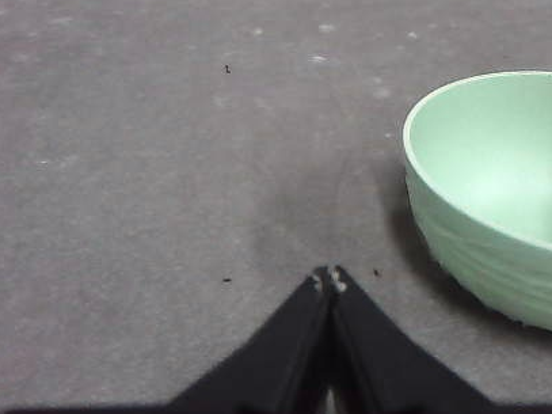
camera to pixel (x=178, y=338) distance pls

Approximately 28.5 cm.

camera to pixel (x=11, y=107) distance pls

Approximately 47.0 cm.

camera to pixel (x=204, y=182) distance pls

Approximately 38.2 cm.

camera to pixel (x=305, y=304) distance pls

Approximately 11.1 cm.

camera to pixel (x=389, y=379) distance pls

Approximately 8.5 cm.

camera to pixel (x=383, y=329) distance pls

Approximately 10.1 cm.

